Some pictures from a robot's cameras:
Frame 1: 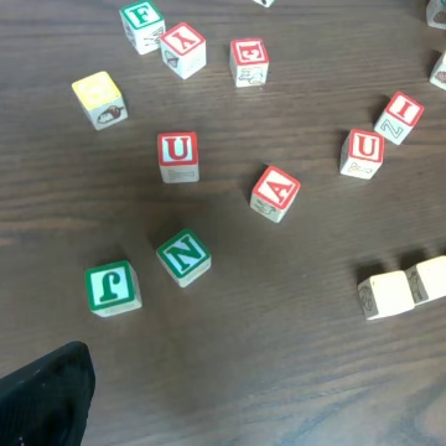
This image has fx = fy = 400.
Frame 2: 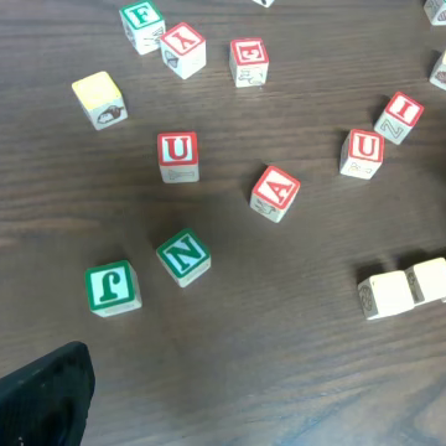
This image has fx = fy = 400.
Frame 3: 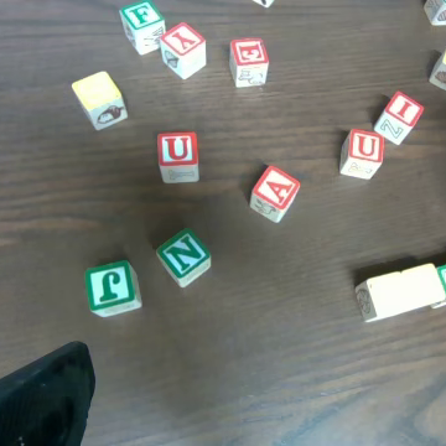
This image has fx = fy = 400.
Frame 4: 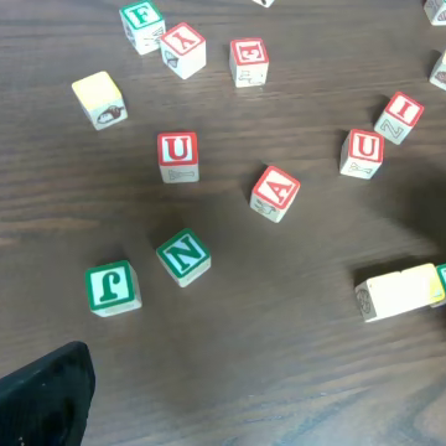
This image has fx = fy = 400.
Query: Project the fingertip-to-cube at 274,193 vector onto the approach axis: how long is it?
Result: The cube at 274,193 is 0.222 m ahead.
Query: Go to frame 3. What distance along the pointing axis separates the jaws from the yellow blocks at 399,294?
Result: 0.179 m.
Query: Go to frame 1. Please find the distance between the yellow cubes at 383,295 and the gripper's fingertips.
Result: Roughly 0.219 m.
